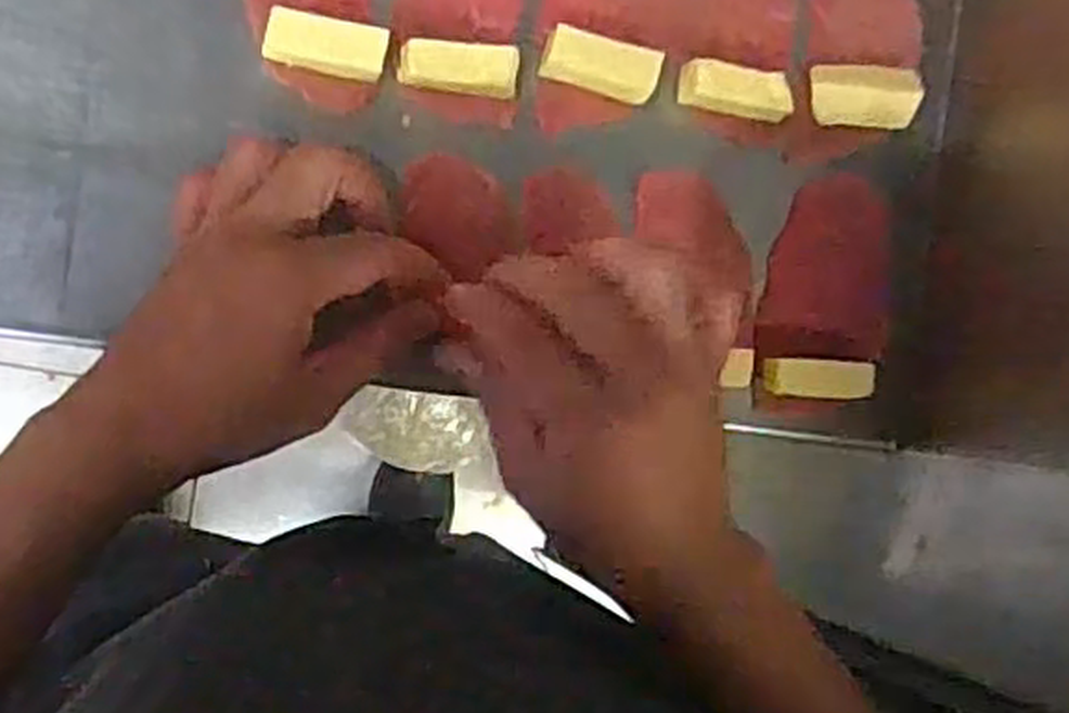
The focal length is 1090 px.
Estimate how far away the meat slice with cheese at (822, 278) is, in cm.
47.9
